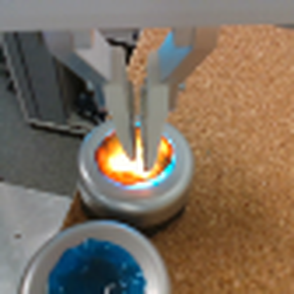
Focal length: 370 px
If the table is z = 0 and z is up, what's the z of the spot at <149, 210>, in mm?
approx. 32 millimeters
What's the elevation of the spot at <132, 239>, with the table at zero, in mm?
approx. 41 millimeters
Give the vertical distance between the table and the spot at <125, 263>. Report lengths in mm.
approx. 44 millimeters
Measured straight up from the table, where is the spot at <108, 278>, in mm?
approx. 44 millimeters
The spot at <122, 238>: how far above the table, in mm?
approx. 41 millimeters
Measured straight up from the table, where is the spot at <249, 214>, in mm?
approx. 0 millimeters
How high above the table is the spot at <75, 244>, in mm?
approx. 41 millimeters
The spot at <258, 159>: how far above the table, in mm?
approx. 0 millimeters
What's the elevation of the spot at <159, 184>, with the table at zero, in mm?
approx. 39 millimeters
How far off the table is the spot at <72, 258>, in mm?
approx. 45 millimeters
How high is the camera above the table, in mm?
approx. 206 millimeters
